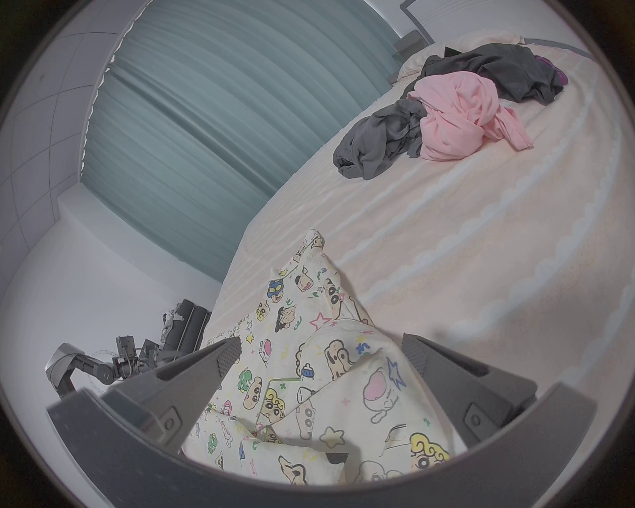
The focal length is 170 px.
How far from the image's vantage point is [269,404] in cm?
17.1

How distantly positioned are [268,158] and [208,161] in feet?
1.832

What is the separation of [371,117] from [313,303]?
0.327 meters

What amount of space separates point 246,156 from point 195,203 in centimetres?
77.9

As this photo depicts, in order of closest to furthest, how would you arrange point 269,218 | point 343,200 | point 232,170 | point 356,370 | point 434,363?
point 434,363 → point 356,370 → point 343,200 → point 269,218 → point 232,170

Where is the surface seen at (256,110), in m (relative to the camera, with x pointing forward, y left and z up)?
(1.031, 0.465, 1.109)

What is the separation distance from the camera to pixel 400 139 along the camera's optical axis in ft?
0.873

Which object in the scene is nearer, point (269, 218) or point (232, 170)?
point (269, 218)

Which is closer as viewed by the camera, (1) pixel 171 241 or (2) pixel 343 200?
(2) pixel 343 200

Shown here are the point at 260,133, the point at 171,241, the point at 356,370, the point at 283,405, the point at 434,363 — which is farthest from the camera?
the point at 171,241

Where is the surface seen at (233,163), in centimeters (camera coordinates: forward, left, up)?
(130.0, 72.8, 79.3)

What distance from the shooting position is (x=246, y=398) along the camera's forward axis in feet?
0.698

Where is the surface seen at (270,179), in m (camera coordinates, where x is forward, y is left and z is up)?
(1.425, 0.421, 0.671)

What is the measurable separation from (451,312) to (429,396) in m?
0.068

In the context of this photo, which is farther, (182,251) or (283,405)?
(182,251)

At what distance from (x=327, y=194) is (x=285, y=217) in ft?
0.750

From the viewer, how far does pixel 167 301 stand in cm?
170.4

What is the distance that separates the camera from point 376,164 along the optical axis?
0.957 feet

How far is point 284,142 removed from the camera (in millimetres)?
1226

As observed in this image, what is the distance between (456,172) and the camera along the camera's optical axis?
0.560 ft

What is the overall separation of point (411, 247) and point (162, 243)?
8.618 ft

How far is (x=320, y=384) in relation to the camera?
15.5 cm

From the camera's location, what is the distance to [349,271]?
23.4 centimetres
